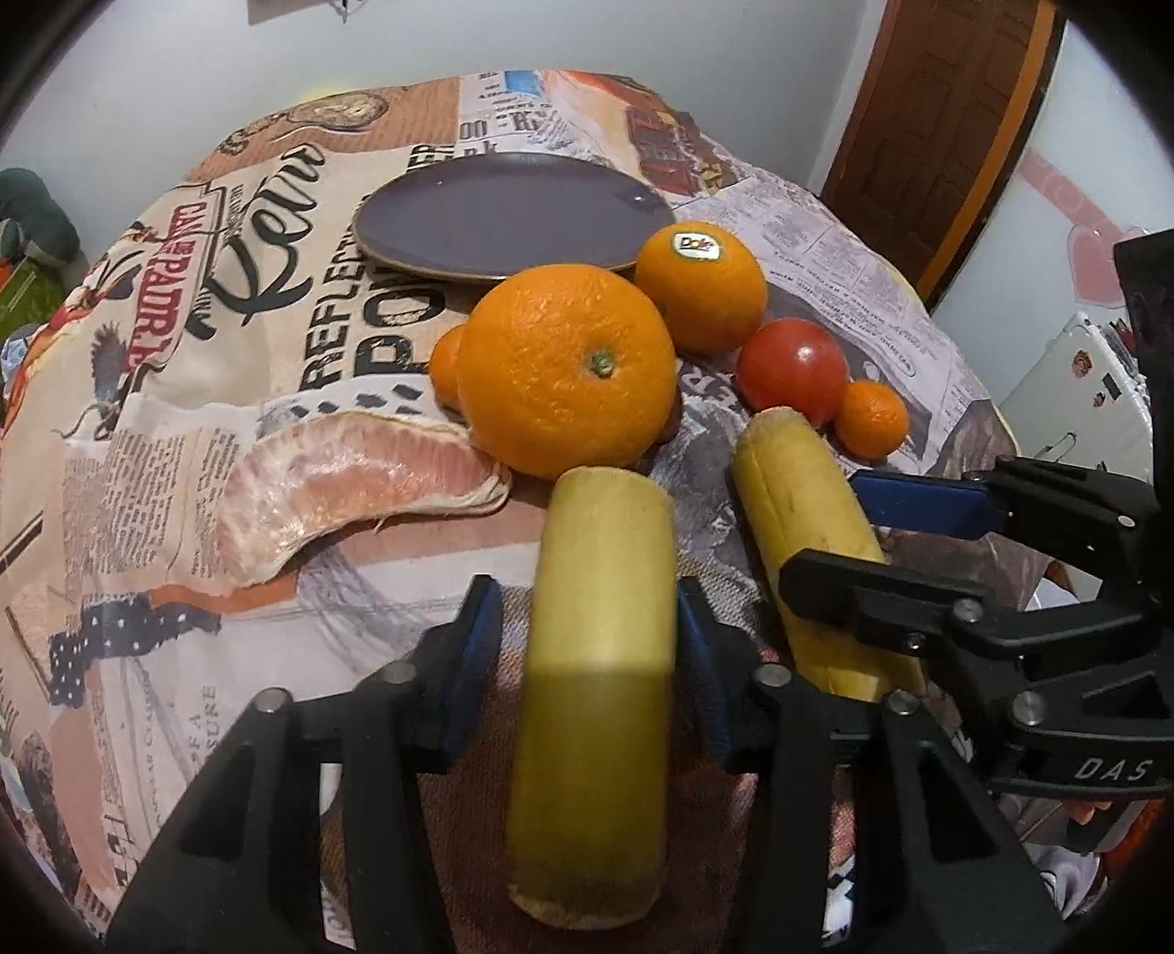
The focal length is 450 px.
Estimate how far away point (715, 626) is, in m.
0.095
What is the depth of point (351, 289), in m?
0.199
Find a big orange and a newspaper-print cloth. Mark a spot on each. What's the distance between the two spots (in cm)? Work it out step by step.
Big orange: pixel (564, 362), depth ≈ 11.2 cm
Newspaper-print cloth: pixel (238, 296), depth ≈ 19.4 cm
Gap in the image plane ≈ 21.7 cm
Depth gap = 19.4 − 11.2 = 8.2 cm
Total distance = √(gap in the image plane² + depth gap²) = √(21.7² + 8.2²) = 23.2 cm
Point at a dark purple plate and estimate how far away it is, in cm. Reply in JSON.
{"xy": [491, 216], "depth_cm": 24.2}
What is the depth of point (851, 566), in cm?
8.9
